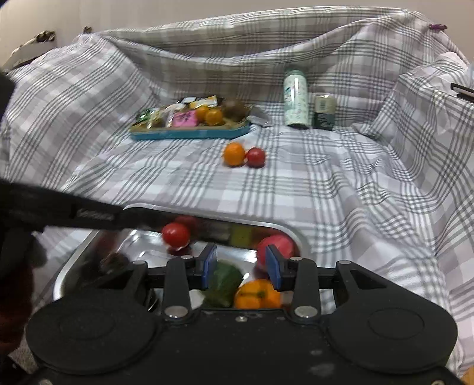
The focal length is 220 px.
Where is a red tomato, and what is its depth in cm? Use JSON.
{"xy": [176, 234], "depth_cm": 24.8}
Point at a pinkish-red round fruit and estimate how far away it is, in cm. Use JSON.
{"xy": [282, 241], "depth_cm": 22.9}
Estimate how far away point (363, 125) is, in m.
0.519
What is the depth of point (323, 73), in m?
0.524
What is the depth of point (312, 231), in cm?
25.6
